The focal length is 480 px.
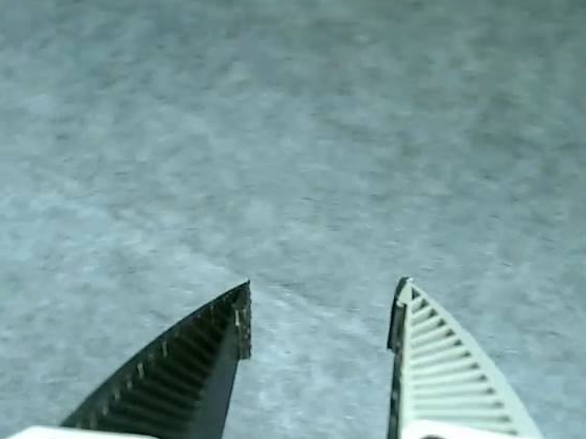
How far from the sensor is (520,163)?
211mm

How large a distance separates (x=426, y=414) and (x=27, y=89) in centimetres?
20.7

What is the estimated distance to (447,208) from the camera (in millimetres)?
213

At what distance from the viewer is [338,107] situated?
20.8 centimetres

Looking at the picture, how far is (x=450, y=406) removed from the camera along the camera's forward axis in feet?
0.279

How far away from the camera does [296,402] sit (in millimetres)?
220

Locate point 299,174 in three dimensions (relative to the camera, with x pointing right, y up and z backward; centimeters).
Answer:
(0.3, 2.0, -21.0)

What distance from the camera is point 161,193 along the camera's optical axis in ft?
0.692

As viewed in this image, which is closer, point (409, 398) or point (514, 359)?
point (409, 398)

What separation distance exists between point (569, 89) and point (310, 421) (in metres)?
0.186

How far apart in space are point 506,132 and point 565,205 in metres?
0.041

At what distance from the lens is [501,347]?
218 mm

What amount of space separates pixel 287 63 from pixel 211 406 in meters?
0.153

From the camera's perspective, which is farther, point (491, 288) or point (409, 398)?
point (491, 288)

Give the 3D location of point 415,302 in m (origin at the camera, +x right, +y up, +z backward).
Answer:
(0.030, -0.020, -0.116)

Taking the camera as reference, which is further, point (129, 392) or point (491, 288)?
point (491, 288)

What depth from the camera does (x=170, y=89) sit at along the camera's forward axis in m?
0.207

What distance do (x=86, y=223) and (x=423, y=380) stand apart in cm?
17.1

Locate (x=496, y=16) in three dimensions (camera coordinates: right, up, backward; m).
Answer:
(0.085, 0.085, -0.206)

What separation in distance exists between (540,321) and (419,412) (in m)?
0.161

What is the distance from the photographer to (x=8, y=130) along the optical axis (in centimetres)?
20.8
